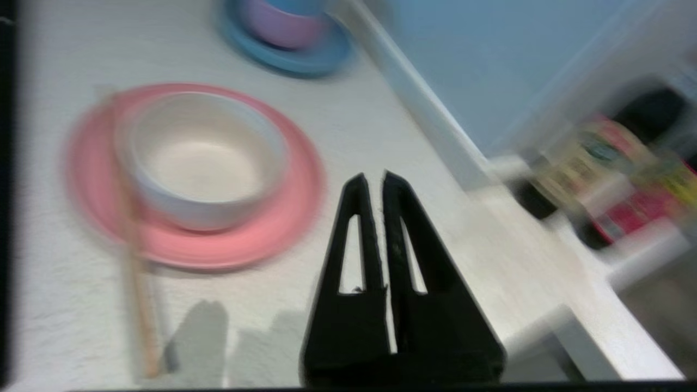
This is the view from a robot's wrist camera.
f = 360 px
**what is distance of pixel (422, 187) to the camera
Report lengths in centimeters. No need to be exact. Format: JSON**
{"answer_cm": 41}

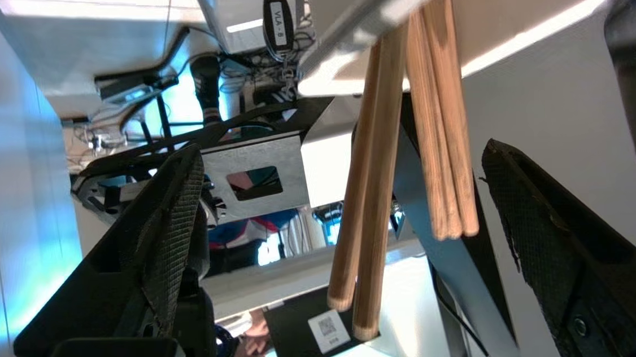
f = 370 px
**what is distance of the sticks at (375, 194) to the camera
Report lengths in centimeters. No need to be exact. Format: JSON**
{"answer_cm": 9}

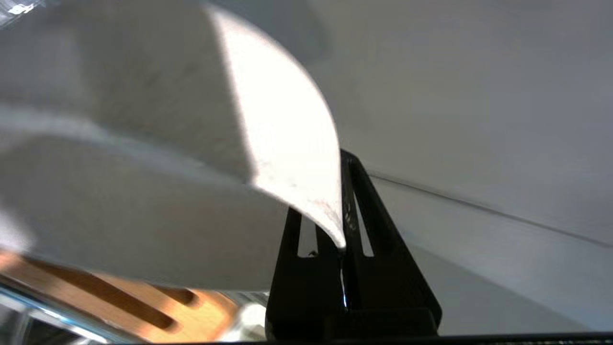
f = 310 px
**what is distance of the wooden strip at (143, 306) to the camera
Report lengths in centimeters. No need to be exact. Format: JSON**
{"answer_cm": 18}

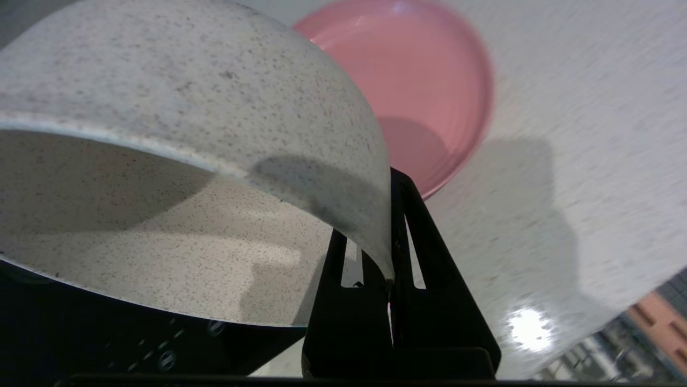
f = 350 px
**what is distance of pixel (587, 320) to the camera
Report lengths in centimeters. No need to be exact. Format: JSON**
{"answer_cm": 20}

